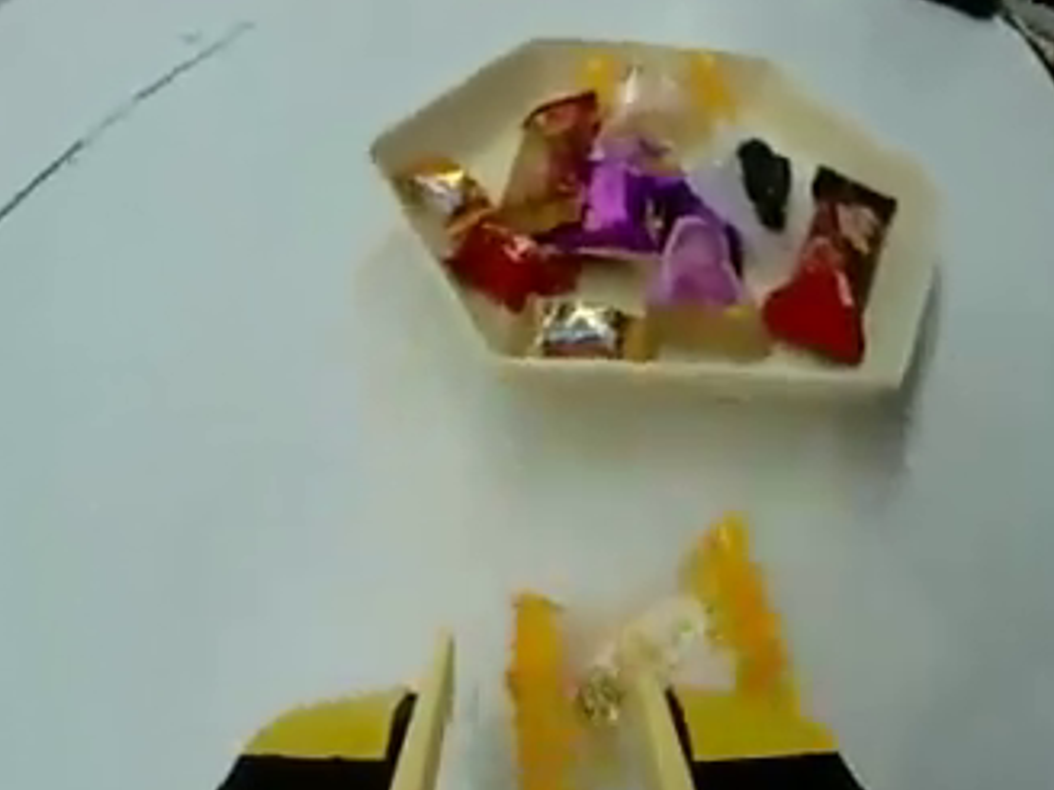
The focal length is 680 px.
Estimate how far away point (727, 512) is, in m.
0.188
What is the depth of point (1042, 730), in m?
0.141
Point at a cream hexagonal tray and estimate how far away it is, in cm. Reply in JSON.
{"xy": [467, 126], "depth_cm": 26.8}
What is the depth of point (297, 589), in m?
0.174
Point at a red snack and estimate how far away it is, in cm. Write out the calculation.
Position in the image: (496, 261)
Edge pixels: (458, 241), (561, 293)
Size in pixels = √((561 - 458)² + (293 - 241)²) = 115 px
True size ≈ 3.8 cm
Depth = focal length × true size / size in pixels = 680 × 3.8 / 115 = 22.5 cm
